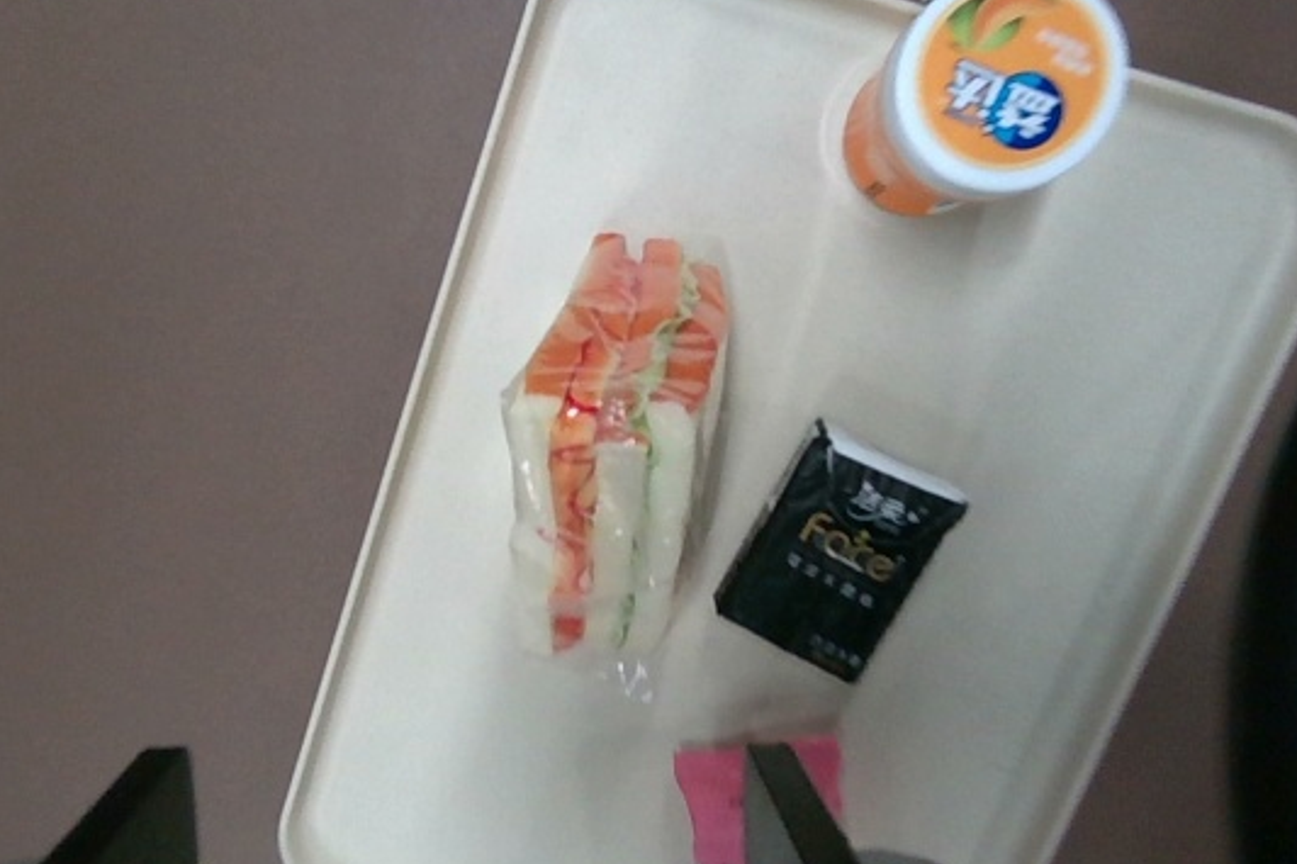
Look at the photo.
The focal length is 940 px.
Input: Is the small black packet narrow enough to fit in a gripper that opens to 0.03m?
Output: no
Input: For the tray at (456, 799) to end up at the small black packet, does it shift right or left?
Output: right
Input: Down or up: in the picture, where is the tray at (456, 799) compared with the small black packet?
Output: down
